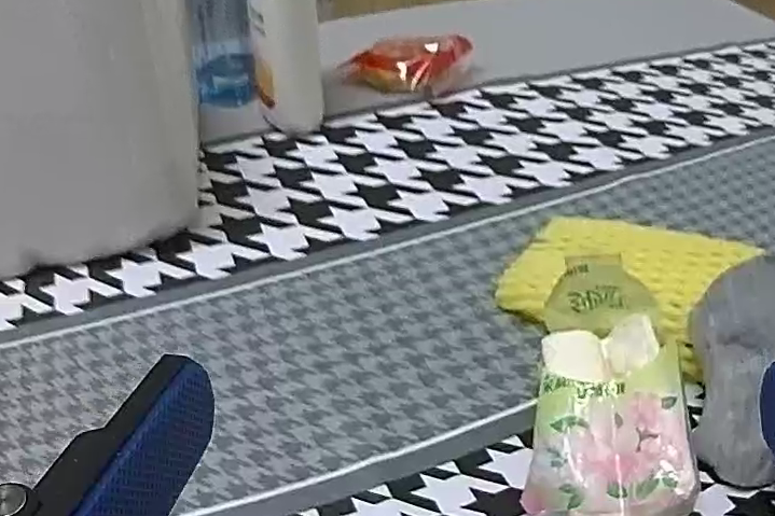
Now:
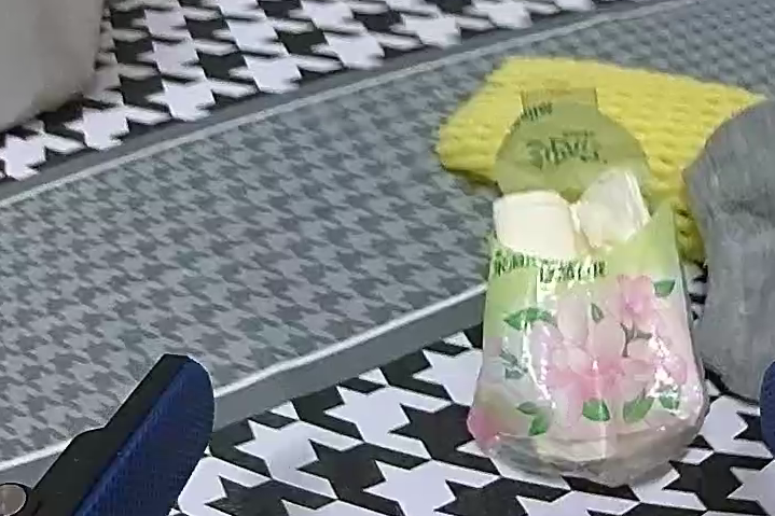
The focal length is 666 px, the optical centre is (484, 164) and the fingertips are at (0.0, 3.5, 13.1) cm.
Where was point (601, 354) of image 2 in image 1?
[621, 449]
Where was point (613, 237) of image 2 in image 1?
[632, 365]
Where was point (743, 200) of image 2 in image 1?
[733, 335]
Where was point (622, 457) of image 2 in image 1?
out of view
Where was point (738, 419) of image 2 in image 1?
[727, 500]
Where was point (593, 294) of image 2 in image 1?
[616, 406]
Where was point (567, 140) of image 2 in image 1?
[599, 292]
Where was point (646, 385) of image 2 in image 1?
[653, 470]
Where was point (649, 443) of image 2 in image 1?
[656, 512]
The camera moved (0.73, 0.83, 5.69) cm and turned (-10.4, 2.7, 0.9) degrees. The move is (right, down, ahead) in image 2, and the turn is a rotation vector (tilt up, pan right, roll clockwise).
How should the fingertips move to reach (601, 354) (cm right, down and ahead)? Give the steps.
Match in image 1: (621, 449)
Lens distortion: too large to triangulate
Estimated depth ≈ 13.9 cm
Right of the camera = (x - centre x) * depth / focal length = (601 - 484) * 13.9 / 666 = 2.4 cm
Down from the camera = (y - centre y) * depth / focal length = (354 - 164) * 13.9 / 666 = 4.0 cm
Offset = (right, down, depth) - fingertips = (2.4, 4.0, 13.9) - (0.0, 3.5, 13.1) = (2.4, 0.5, 0.8) cm
Is that point where the fingertips would close? maybe
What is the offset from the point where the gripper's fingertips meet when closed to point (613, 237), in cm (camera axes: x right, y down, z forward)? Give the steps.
Match in image 1: (632, 365)
Lens distortion: too large to triangulate
Estimated depth ≈ 15.5 cm
Right of the camera = (x - centre x) * depth / focal length = (613 - 484) * 15.5 / 666 = 3.0 cm
Down from the camera = (y - centre y) * depth / focal length = (237 - 164) * 15.5 / 666 = 1.7 cm
Offset = (right, down, depth) - fingertips = (3.0, 1.7, 15.5) - (0.0, 3.5, 13.1) = (3.0, -1.8, 2.4) cm
Is that point where the fingertips would close? no
